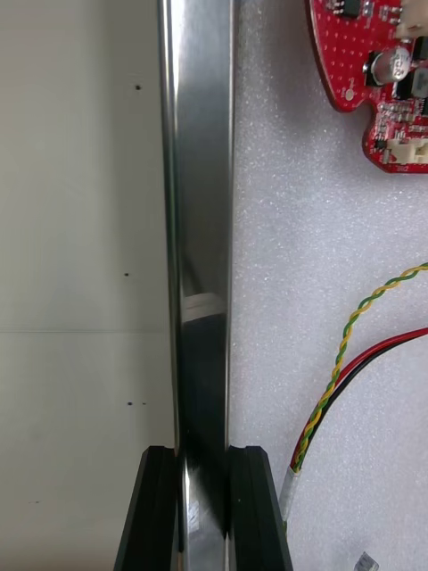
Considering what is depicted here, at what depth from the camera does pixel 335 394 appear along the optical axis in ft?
0.53

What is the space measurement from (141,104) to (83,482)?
0.16 meters

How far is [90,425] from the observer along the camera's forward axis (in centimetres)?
15.2

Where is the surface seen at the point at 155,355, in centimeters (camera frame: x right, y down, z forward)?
(-2.1, 2.9, 14.3)

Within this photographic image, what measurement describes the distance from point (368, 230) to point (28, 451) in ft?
0.56

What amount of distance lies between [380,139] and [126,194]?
88mm

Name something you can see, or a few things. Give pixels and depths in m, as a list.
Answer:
- board (375, 71): 0.106 m

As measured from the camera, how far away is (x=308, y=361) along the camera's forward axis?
15.4 centimetres

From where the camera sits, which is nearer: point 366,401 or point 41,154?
point 41,154

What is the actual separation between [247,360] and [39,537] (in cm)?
13.5

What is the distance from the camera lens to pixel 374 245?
0.14 meters

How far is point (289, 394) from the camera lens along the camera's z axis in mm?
159

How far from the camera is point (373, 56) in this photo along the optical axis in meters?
0.10

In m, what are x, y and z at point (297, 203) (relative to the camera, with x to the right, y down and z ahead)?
(0.034, -0.030, 0.130)

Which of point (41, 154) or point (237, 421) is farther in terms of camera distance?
point (237, 421)

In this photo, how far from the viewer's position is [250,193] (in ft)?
0.42

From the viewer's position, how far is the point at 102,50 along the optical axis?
10.5 centimetres

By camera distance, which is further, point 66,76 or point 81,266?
point 81,266
